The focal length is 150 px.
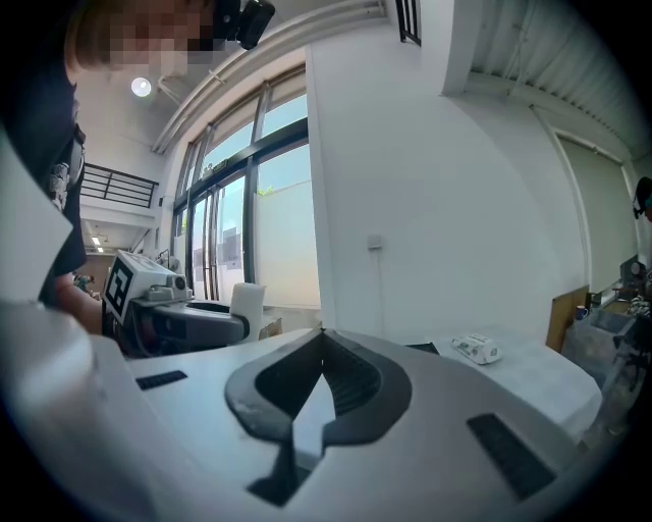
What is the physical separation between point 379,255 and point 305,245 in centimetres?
74.1

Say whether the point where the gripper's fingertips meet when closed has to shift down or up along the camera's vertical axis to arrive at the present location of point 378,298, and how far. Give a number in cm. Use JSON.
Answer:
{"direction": "down", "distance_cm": 18.6}

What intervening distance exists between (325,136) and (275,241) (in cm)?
106.8

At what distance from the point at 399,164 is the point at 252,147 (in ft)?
6.069

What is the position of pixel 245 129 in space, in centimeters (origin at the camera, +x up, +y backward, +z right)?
(208.1, -189.9, -132.0)

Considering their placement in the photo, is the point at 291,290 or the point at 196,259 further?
the point at 196,259

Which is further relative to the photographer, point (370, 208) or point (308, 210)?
point (308, 210)

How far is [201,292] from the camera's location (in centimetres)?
197.3

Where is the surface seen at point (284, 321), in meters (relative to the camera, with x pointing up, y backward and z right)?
(-0.677, -1.536, -0.441)

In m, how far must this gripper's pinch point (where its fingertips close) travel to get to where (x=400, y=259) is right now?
0.852

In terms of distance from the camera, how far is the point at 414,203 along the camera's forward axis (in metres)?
0.815

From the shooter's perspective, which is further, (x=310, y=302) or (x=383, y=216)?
(x=310, y=302)

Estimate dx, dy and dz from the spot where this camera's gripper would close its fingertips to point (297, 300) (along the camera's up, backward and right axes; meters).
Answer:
(-0.350, -1.316, -0.262)

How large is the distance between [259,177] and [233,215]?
0.584m

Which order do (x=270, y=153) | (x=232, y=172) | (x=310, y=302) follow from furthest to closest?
(x=232, y=172)
(x=270, y=153)
(x=310, y=302)

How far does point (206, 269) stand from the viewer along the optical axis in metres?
1.899

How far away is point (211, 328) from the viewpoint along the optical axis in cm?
11.2

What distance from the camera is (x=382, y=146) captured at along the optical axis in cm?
87.9

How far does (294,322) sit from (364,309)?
88.8 centimetres

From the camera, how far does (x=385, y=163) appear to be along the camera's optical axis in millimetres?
873

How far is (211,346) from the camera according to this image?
0.372ft

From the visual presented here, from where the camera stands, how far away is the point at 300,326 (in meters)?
1.468

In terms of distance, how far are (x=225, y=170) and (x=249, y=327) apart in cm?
253.7

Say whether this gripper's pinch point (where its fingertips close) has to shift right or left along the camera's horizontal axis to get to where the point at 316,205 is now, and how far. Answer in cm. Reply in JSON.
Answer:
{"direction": "left", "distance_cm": 6.0}

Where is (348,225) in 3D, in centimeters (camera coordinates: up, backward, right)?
(20.1, -94.4, 14.2)

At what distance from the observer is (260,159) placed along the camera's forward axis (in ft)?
5.541

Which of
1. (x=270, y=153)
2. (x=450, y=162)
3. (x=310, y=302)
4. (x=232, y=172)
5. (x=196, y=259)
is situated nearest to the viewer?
(x=450, y=162)
